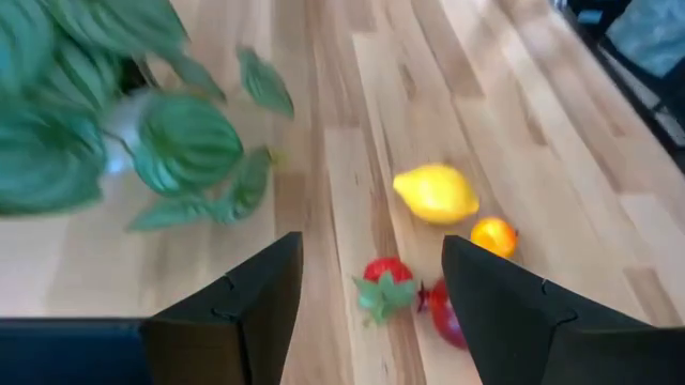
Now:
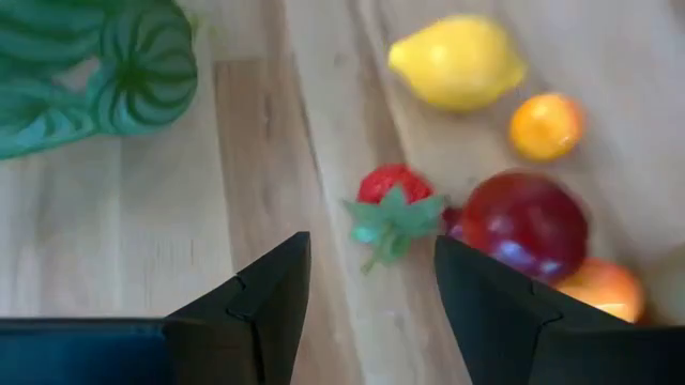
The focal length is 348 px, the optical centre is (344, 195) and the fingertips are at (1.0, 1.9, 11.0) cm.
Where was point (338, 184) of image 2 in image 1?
[351, 265]
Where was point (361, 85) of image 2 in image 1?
[372, 198]
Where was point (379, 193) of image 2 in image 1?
[377, 275]
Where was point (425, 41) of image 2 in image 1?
[416, 179]
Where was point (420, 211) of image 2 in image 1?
[402, 289]
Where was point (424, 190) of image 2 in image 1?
[406, 275]
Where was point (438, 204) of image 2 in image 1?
[415, 285]
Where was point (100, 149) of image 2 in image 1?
[198, 227]
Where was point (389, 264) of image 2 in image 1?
[380, 324]
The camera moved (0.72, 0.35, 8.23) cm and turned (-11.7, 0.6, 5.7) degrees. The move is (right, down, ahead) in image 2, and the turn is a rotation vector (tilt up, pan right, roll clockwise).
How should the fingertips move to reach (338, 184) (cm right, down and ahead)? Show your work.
Match in image 1: (351, 265)
Lens distortion: small, but the parallax is too slight for a reliable depth
Depth ≈ 16.2 cm
Right of the camera = (x - centre x) × depth / focal length = (338 - 344) × 16.2 / 348 = -0.3 cm
Down from the camera = (y - centre y) × depth / focal length = (184 - 195) × 16.2 / 348 = -0.5 cm
From the fingertips = (right, down, depth) - fingertips = (-0.3, -0.5, 16.2) - (1.0, 1.9, 11.0) = (-1.3, -2.4, 5.2) cm
Between the fingers? no
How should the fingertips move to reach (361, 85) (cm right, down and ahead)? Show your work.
Match in image 1: (372, 198)
Lens distortion: small
Corrected for the turn = (372, 198) rotated by (11.7, -0.6, -5.7) degrees = (365, 123)
Parallax in y = 123 - 85 = 38 px
Pixels from centre = 123 - 195 = -72 px
Depth = (focal length × move down - pixels from centre × move ahead) / parallax = (348 × 0.35 - (-72) × 8.23) / 38 = (121.8 - (-592.56)) / 38 = 714.36 / 38 = 18.8 cm
Right of the camera = (x - centre x) × depth / focal length = (361 - 344) × 18.8 / 348 = 0.9 cm
Down from the camera = (y - centre y) × depth / focal length = (85 - 195) × 18.8 / 348 = -5.9 cm
From the fingertips = (right, down, depth) - fingertips = (0.9, -5.9, 18.8) - (1.0, 1.9, 11.0) = (-0.1, -7.8, 7.8) cm
Between the fingers? no
